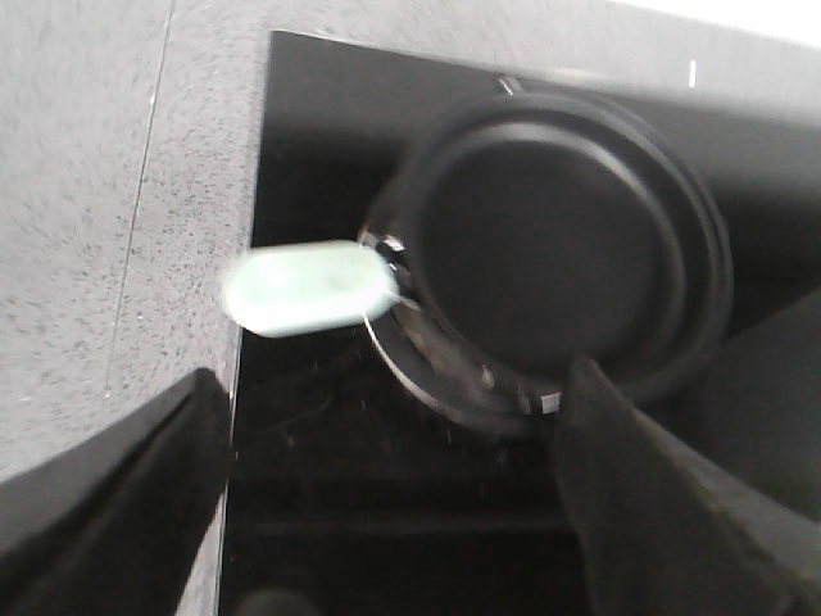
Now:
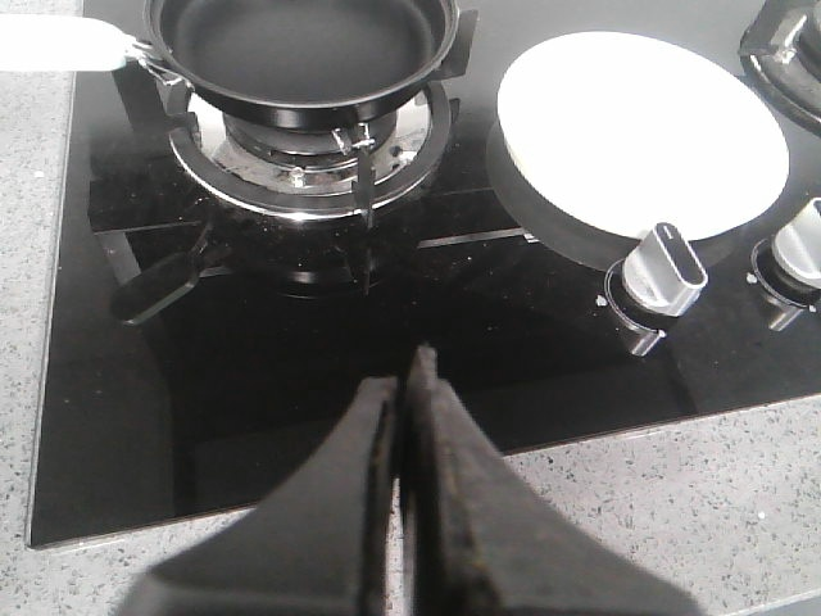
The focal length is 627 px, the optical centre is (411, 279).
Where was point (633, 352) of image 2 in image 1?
out of view
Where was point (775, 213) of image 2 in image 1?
out of view
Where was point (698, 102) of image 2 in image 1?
out of view
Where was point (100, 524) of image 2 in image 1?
out of view
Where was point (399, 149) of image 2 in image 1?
hidden
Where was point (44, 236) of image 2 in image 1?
hidden
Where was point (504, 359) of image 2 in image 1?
out of view
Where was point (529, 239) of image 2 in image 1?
hidden
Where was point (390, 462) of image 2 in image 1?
on the gripper
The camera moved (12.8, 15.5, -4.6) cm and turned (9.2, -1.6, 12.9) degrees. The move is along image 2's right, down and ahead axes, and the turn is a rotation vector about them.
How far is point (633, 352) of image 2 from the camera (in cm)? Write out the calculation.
Match in image 1: out of view, so can't triangulate
Estimated depth ≈ 33.5 cm
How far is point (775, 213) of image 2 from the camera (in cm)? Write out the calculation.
Match in image 1: out of view, so can't triangulate
Estimated depth ≈ 40.5 cm
